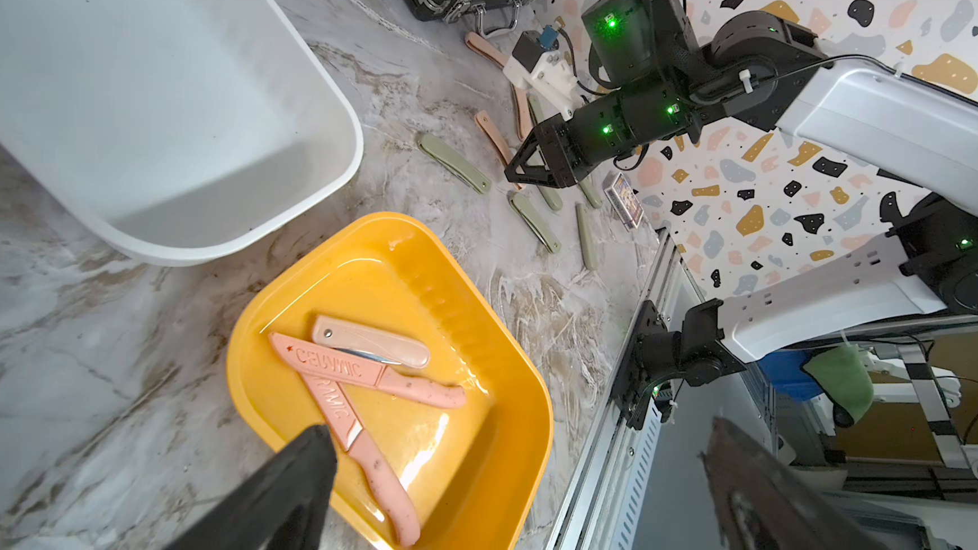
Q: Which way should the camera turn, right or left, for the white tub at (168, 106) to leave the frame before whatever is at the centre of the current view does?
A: right
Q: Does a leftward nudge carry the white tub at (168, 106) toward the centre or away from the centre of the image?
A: away from the centre
